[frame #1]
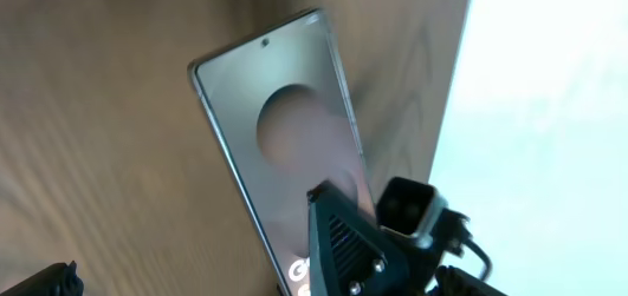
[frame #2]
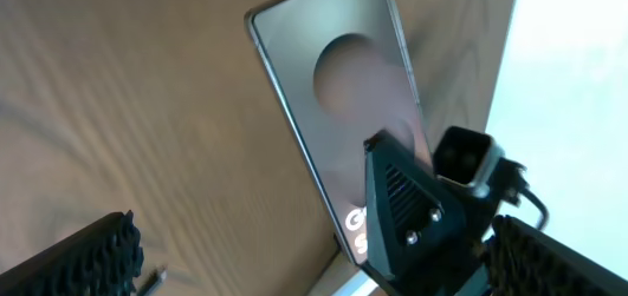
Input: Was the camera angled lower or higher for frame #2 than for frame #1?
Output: lower
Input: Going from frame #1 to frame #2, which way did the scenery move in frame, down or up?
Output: up
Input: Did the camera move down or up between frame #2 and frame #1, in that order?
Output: up
